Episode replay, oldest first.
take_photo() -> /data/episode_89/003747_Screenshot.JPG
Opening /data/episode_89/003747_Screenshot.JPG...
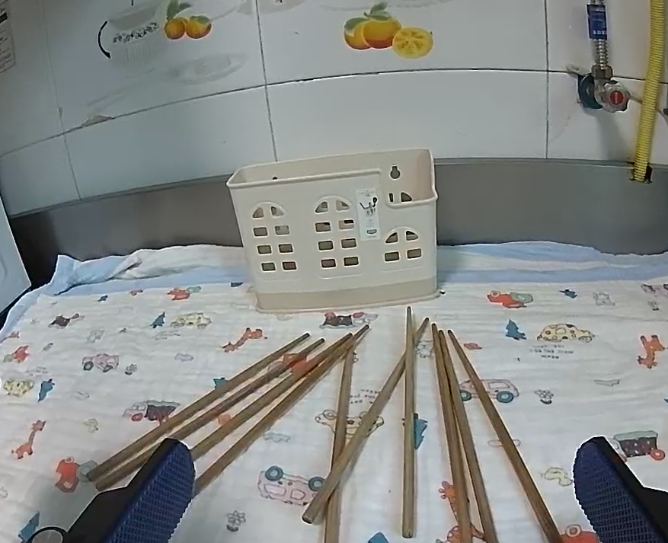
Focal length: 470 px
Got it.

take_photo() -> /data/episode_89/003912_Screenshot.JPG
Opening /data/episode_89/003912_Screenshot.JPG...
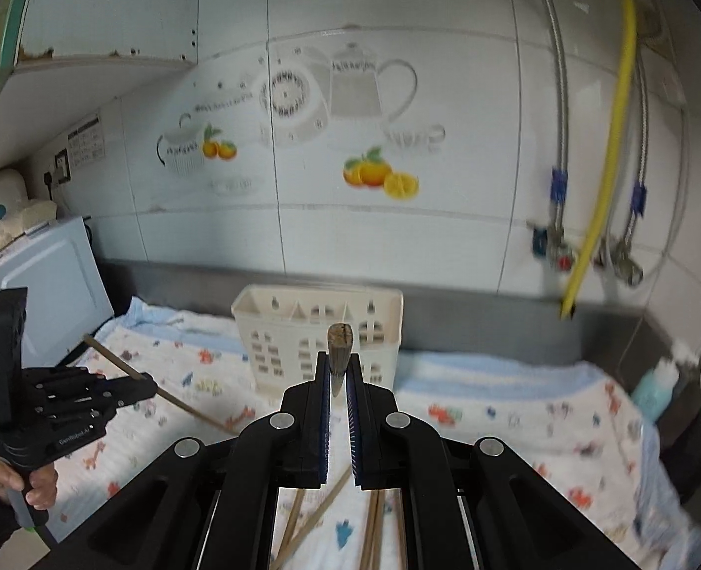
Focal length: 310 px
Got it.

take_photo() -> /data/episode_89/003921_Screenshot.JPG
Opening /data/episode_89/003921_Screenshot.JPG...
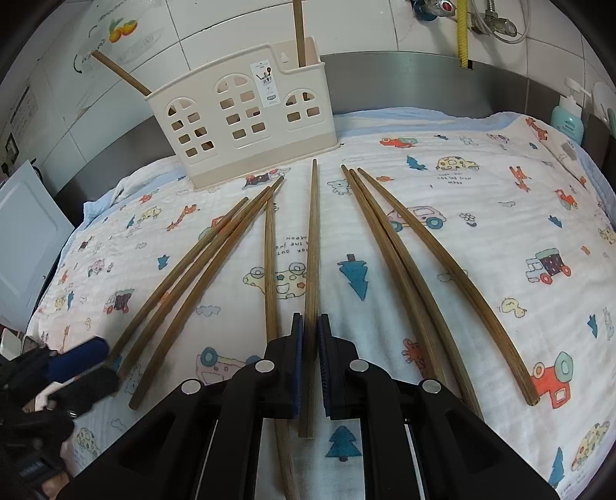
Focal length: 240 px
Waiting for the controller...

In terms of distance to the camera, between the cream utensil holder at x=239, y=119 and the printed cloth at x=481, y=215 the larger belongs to the cream utensil holder.
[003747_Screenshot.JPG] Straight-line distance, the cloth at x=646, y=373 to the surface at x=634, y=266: 21.3 cm.
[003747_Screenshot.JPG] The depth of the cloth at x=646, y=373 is 32.2 cm.
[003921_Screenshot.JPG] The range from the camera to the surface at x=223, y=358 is 12.7 cm.
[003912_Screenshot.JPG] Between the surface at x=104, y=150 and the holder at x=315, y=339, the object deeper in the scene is the surface at x=104, y=150.
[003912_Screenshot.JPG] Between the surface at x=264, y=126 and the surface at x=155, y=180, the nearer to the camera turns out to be the surface at x=264, y=126.
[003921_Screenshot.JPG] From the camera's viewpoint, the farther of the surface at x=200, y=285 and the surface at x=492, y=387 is the surface at x=200, y=285.
